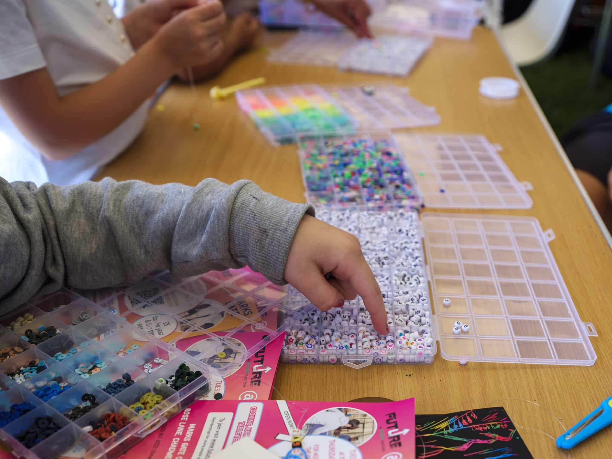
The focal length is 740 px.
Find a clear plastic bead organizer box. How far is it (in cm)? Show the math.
Location: (332, 109)
Endpoints: (241, 109), (434, 109)
Size in the image = 434 - 241 = 193 px
Actual size ≈ 25.8 cm
Depth = focal length × actual size / size in the image = 740 × 25.8 / 193 = 98.9 cm
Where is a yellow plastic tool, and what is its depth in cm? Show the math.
Location: (235, 88)
Endpoints: (210, 95), (265, 79)
Size in the image = √((265 - 210)² + (95 - 79)²) = 57 px
Actual size ≈ 8.0 cm
Depth = focal length × actual size / size in the image = 740 × 8.0 / 57 = 103.9 cm
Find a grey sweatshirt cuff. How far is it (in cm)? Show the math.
Location: (264, 231)
Endpoints: (256, 185), (266, 277)
Size in the image = √((266 - 256)² + (277 - 185)²) = 93 px
Actual size ≈ 8.2 cm
Depth = focal length × actual size / size in the image = 740 × 8.2 / 93 = 65.2 cm
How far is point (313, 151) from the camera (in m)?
0.912
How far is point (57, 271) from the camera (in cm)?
68.6
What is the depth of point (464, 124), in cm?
97.1
